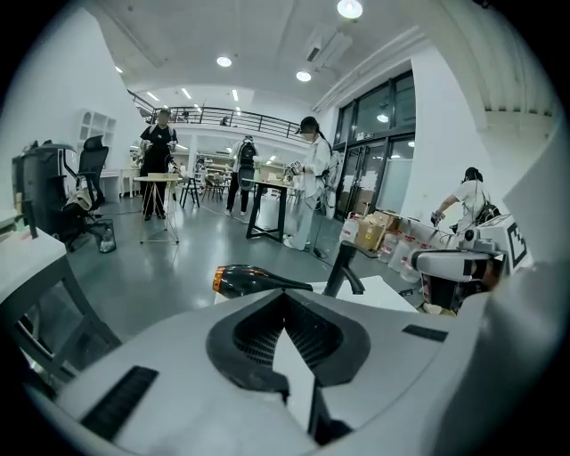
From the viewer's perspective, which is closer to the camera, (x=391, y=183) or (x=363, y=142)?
(x=391, y=183)

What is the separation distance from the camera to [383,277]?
1.356 m

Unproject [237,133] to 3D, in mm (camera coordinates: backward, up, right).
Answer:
(-4640, 3637, -1845)

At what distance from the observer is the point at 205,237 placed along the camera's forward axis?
58.98 inches

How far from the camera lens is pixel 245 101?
184.34 inches

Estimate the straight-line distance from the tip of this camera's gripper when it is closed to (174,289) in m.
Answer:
1.043

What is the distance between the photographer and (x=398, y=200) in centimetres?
235.9

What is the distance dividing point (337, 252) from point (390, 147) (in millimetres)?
3017

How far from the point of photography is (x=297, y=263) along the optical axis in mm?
1402

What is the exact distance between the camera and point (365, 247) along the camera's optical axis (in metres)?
1.972

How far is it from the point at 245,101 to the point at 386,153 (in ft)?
19.939

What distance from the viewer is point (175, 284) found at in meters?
0.751

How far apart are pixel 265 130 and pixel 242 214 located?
14.840ft

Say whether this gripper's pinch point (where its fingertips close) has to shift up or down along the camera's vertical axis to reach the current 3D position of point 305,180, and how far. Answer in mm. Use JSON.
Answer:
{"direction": "up", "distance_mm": 524}

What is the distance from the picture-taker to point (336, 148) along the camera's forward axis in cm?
449.9

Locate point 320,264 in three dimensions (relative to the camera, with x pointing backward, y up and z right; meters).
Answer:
(-1.463, -0.465, 0.420)

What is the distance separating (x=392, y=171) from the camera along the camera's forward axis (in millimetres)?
2498

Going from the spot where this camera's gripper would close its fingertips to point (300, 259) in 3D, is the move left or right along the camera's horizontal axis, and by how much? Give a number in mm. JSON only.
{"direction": "right", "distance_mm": 187}

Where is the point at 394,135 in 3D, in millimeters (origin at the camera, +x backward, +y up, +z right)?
(-2286, 2078, 2621)

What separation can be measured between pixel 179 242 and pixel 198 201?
1.586 metres

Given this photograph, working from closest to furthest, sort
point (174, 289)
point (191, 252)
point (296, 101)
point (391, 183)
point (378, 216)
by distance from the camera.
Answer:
point (174, 289) < point (191, 252) < point (378, 216) < point (391, 183) < point (296, 101)

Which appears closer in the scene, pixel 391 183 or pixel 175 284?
pixel 175 284

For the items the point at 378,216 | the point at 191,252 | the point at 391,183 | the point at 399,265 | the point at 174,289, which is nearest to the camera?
the point at 174,289

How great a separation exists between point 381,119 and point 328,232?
358.1cm

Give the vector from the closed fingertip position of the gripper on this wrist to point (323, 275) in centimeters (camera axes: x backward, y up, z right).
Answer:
(-115.0, -47.1, 39.7)

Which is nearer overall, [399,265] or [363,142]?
[399,265]

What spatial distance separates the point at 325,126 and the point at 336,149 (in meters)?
1.333
